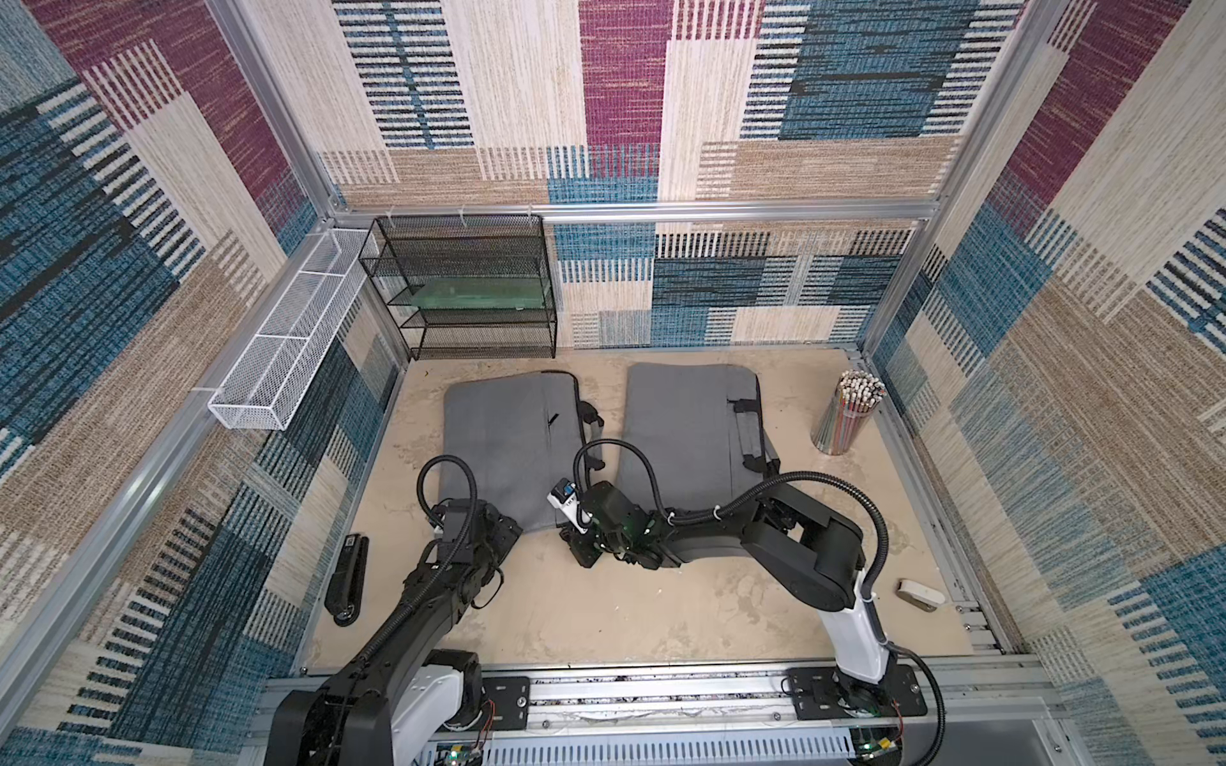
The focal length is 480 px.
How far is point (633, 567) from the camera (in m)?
0.728
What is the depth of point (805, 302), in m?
1.172
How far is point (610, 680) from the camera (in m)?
0.785
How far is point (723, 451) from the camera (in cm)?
99.7
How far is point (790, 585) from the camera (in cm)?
53.7
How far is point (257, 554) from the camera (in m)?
0.763
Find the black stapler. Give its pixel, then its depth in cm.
(354, 558), 87.6 cm
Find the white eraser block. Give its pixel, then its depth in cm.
(924, 597), 81.7 cm
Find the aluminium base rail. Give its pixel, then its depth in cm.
(661, 717), 74.3 cm
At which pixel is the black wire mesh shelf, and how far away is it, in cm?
(459, 286), 99.6 cm
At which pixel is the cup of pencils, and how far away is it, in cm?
(857, 394), 90.0 cm
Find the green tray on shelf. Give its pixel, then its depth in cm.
(482, 294), 95.1 cm
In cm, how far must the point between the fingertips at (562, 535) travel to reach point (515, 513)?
10.1
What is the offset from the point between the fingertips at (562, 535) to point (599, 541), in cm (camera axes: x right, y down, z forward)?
7.6, -2.3, -11.9
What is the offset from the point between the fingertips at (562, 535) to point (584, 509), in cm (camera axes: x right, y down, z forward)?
5.5, -8.9, -17.8
